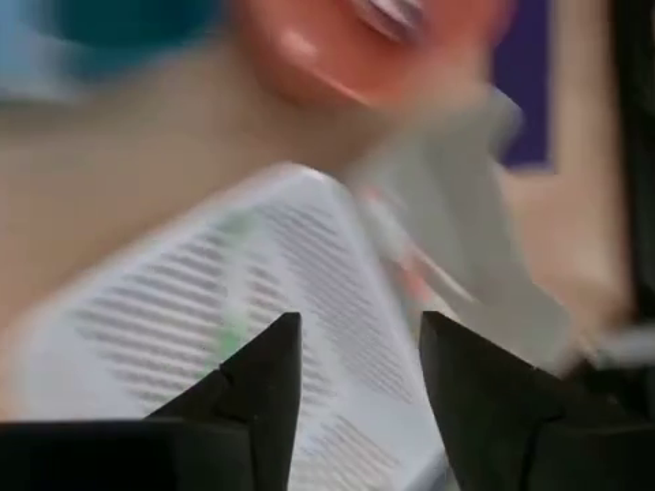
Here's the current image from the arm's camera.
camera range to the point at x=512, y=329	35 cm.
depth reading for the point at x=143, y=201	24 cm.
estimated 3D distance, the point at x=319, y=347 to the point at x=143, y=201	14 cm.
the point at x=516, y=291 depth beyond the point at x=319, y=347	5 cm.
